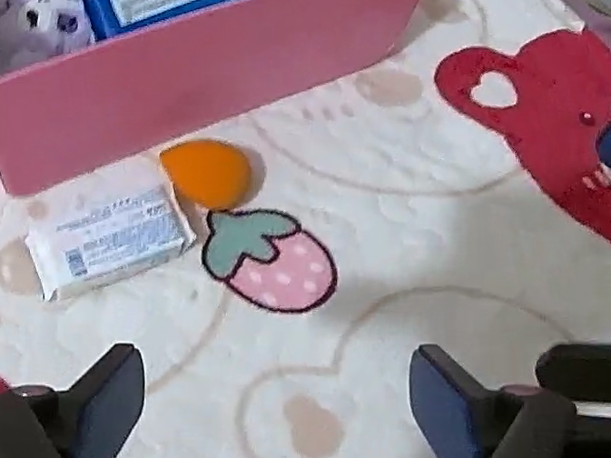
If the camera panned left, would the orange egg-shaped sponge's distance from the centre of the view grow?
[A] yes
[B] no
B
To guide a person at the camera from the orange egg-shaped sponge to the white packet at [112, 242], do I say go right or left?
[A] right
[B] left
B
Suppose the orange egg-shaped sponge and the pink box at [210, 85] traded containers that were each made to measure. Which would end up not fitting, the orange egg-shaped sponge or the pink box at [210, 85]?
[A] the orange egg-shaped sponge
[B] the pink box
B
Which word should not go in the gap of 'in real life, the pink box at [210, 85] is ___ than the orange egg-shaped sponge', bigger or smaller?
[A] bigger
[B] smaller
B
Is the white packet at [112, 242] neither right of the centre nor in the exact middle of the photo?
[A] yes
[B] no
A
